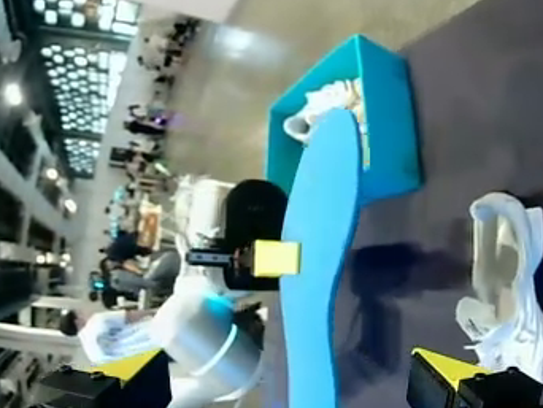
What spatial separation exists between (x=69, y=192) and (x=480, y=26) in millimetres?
8159

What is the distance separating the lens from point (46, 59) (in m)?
5.98

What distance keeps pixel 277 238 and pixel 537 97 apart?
1.460 feet

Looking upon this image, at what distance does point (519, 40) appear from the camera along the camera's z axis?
39.4cm

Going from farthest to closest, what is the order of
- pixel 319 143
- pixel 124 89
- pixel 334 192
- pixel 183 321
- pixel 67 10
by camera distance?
pixel 124 89 → pixel 67 10 → pixel 183 321 → pixel 319 143 → pixel 334 192

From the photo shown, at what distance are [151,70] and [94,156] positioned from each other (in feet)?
7.95

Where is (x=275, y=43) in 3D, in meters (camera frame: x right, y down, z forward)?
(0.024, -1.757, 3.360)

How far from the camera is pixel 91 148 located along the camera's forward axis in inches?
281.86

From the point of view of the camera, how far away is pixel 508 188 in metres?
0.41

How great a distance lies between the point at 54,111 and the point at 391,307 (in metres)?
8.51

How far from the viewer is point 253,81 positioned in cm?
373.2

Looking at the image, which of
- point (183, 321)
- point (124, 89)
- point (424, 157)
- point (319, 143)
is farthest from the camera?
point (124, 89)

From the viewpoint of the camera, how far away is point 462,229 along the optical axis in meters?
0.48

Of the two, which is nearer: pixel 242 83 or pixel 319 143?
pixel 319 143

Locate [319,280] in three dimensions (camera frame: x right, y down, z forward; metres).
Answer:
(0.030, 0.047, 0.203)

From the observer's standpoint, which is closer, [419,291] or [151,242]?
[419,291]

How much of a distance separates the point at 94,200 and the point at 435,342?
783.0 centimetres

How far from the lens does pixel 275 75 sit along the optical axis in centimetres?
321.2

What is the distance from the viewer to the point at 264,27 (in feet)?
12.43

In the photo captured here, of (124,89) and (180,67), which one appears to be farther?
(180,67)

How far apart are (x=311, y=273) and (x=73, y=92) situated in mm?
8446

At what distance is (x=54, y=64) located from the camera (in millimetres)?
6125

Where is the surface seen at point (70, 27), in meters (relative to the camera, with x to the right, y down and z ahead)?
(-4.585, -4.098, 5.835)
